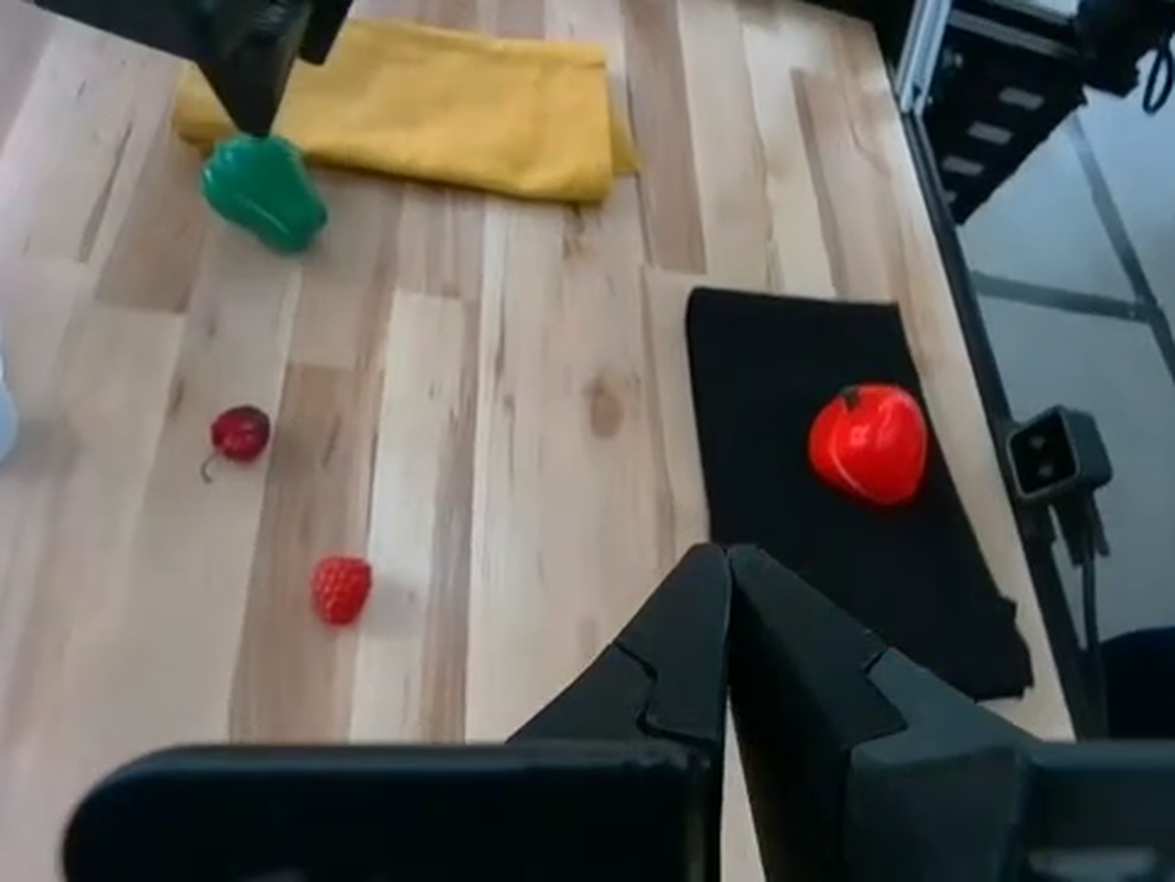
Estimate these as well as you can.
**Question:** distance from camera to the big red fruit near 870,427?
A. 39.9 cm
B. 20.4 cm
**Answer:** A

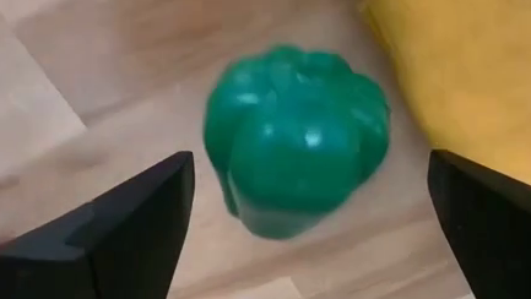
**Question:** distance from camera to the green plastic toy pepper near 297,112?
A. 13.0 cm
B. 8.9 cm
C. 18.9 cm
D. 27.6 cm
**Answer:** B

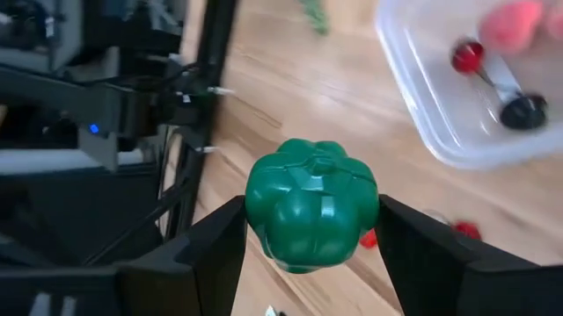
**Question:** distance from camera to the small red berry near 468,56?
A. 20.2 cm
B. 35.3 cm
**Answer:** A

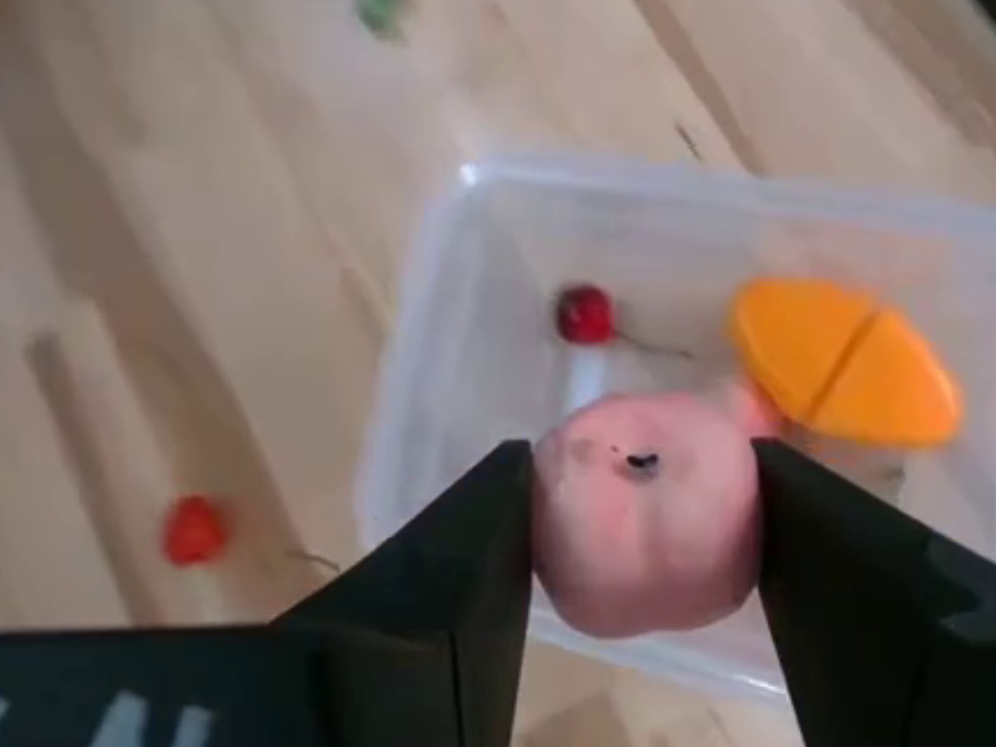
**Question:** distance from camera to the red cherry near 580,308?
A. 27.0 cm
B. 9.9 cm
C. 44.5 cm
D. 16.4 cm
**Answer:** A

